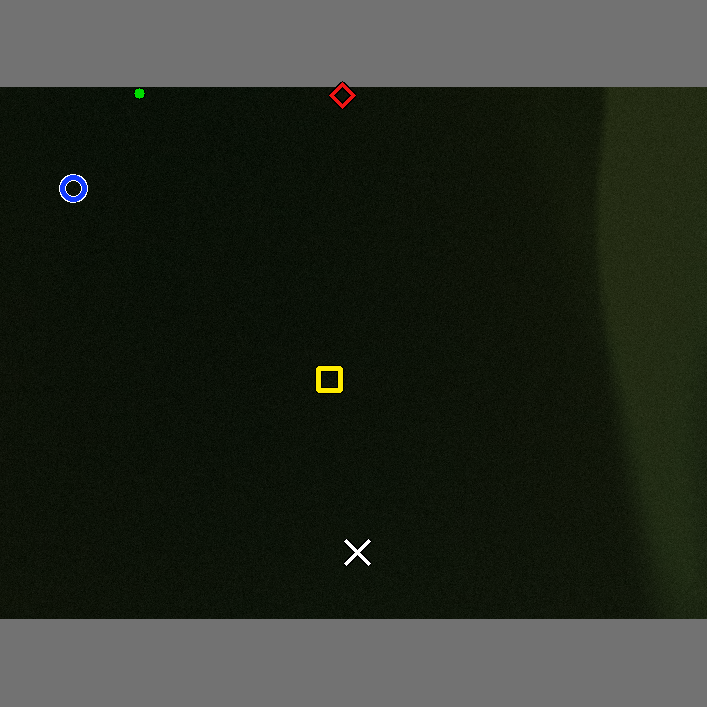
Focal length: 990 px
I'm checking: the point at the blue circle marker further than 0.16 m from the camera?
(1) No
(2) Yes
1
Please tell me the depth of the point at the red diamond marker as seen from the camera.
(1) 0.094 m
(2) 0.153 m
1
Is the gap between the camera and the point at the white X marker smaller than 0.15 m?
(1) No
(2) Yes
2
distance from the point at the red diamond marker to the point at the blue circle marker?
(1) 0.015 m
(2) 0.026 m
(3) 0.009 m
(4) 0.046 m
2
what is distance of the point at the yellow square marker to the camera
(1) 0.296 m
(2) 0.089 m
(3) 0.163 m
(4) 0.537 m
2
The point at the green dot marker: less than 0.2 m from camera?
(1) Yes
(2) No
1
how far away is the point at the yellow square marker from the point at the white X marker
0.016 m
